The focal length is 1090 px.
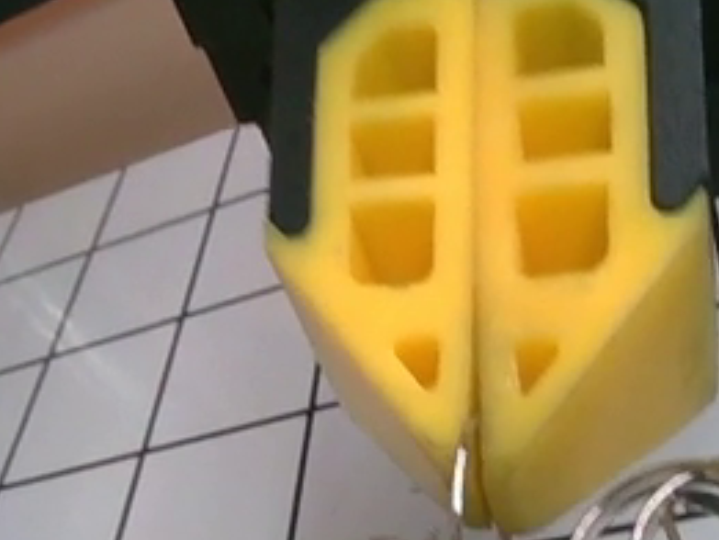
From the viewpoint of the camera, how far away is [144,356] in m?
0.622

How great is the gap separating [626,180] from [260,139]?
0.636 metres

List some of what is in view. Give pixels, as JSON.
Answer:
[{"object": "keyring", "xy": [458, 494]}]

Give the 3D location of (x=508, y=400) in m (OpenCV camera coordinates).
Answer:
(0.015, 0.014, 0.113)

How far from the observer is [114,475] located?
55.9 centimetres

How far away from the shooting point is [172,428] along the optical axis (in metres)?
0.564

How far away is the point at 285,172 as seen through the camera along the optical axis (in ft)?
0.430

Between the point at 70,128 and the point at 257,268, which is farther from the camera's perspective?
the point at 70,128

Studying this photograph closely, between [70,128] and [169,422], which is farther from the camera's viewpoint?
[70,128]

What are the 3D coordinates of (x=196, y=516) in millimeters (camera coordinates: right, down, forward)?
(-77, 117, 510)

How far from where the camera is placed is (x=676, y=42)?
0.403ft

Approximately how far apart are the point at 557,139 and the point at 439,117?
1.4 cm

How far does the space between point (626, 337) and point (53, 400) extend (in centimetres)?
56.5

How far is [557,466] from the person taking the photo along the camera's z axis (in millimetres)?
117

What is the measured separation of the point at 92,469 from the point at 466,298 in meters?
0.488

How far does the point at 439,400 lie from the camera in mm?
115

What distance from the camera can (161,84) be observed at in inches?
33.61
